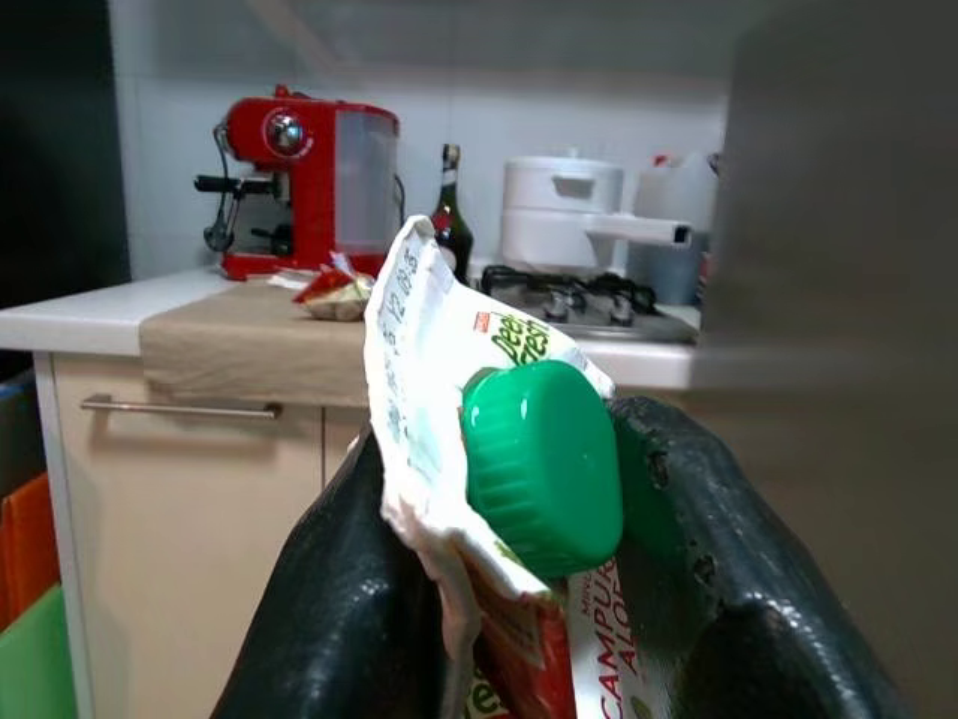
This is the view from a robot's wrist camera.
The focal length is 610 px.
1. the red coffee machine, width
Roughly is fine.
approximately 13 in
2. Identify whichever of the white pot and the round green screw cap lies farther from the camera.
the white pot
